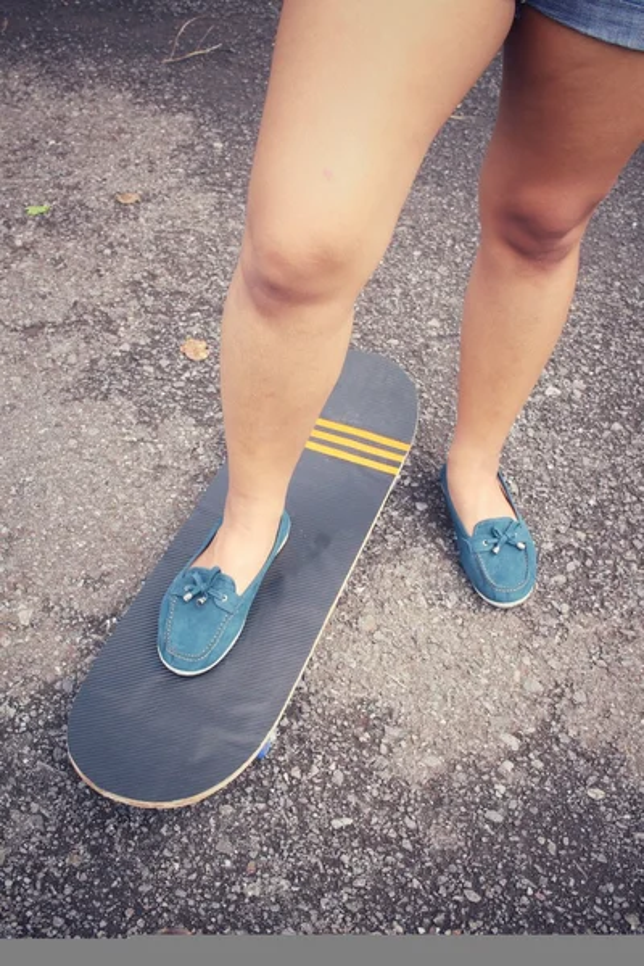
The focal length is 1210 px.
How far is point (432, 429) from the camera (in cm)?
182.3
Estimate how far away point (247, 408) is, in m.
1.303
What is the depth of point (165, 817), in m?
1.382
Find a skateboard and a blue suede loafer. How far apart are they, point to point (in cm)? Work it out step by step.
Skateboard: at (280, 627), depth ~ 149.6 cm
Blue suede loafer: at (206, 612), depth ~ 144.9 cm
Offset in the image plane ~ 9.0 cm
Depth offset = 149.6 - 144.9 = 4.7 cm
Total distance = sqrt(offset in the image plane**2 + depth offset**2) = sqrt(9.0**2 + 4.7**2) = 10.2 cm
